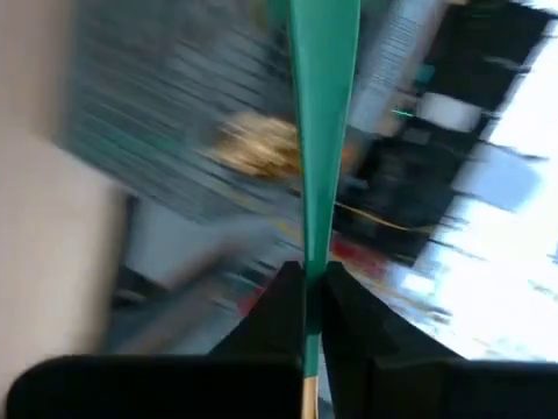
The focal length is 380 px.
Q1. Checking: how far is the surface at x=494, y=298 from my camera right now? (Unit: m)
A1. 2.69 metres

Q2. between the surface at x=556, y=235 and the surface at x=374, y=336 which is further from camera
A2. The surface at x=556, y=235

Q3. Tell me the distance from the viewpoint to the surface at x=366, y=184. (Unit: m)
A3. 2.52 metres

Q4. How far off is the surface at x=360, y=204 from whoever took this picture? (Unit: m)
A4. 2.49 metres

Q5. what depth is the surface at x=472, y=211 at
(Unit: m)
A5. 2.67 metres

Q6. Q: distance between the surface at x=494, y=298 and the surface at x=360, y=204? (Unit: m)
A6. 1.22 metres

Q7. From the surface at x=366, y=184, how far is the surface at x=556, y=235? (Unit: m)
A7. 1.37 metres

